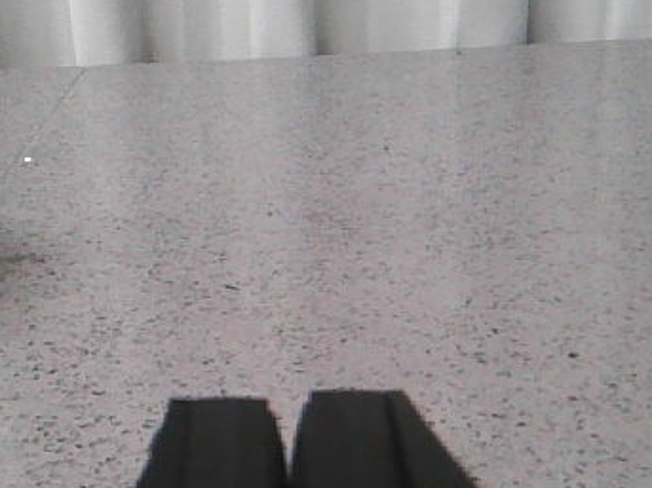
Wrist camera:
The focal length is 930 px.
**Depth reading at the spot at pixel column 84, row 375 (cm)? No need to be exact. Format: JSON**
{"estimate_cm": 31}

**Depth reading at the spot at pixel column 120, row 357 (cm)? No need to be exact. Format: JSON**
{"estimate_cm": 31}

**Depth reading at the spot at pixel column 616, row 375 (cm)? No need to be exact. Format: JSON**
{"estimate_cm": 30}

**Depth reading at the spot at pixel column 54, row 42 (cm)? No need to be exact. Format: JSON**
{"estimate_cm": 70}

**Depth reading at the spot at pixel column 82, row 310 (cm)? No need to be exact. Format: JSON**
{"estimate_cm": 35}

**Depth reading at the spot at pixel column 134, row 158 (cm)? No need to be exact. Format: JSON**
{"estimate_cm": 50}

**What's the distance to the spot at pixel column 430, row 445 from the camera position (cm)? No need to be exact. Format: JSON**
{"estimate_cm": 10}

